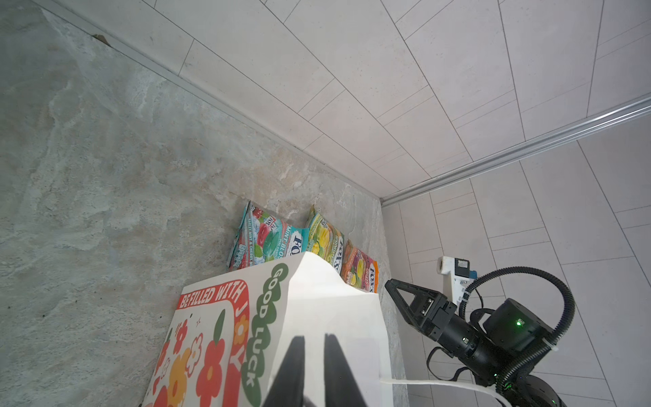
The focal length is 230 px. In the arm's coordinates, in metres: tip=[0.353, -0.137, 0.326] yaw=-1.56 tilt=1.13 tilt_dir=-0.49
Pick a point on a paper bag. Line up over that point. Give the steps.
Paper bag: pixel (242, 312)
Where the gripper would land: (135, 342)
Offset right in the image ≈ 0.030 m
Offset up in the image ≈ 0.022 m
Image right, in the arm's axes = (cos(yaw), sin(yaw)) = (cos(-1.56), sin(-1.56)) = (0.011, -1.000)
Image up, in the arm's axes = (-sin(yaw), cos(yaw)) = (1.000, 0.011)
Move = offset right * image right + offset up * image up = 0.030 * (0.011, -1.000) + 0.022 * (1.000, 0.011) = (0.022, -0.030) m
Target = tip + move = (0.353, -0.137) + (0.022, -0.030) = (0.375, -0.167) m
Length of the move = sqrt(0.022^2 + (-0.030)^2) = 0.037 m
Lined up before moving (within 0.02 m)? 0.037 >= 0.02, so no
